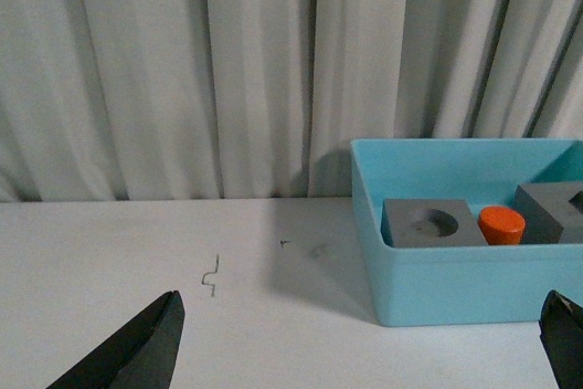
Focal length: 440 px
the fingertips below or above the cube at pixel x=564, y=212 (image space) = below
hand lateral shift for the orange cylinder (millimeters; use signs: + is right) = 191
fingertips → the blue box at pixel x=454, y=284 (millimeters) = 321
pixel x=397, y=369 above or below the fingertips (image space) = below
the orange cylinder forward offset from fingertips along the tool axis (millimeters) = 314
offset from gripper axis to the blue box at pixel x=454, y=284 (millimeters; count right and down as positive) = 118, 192
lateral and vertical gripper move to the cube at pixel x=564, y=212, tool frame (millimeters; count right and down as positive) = 261, 174
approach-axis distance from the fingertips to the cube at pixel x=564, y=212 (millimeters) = 323
